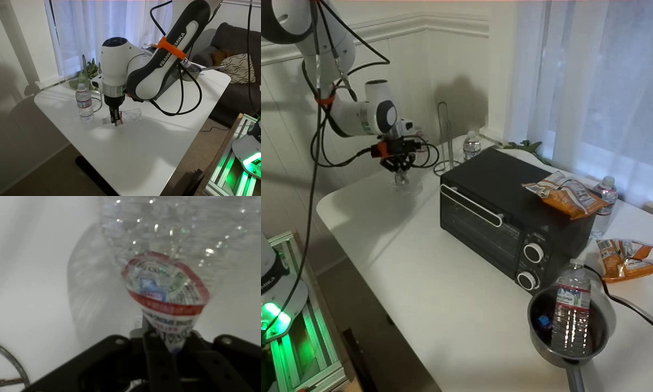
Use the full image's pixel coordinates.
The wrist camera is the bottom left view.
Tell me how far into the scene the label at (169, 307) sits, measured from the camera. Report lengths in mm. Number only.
130
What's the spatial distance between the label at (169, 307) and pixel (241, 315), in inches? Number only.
4.4
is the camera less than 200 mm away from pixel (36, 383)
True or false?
true
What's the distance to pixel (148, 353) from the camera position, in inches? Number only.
4.1
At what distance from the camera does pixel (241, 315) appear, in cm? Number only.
21.5
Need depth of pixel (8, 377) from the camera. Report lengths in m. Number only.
0.233
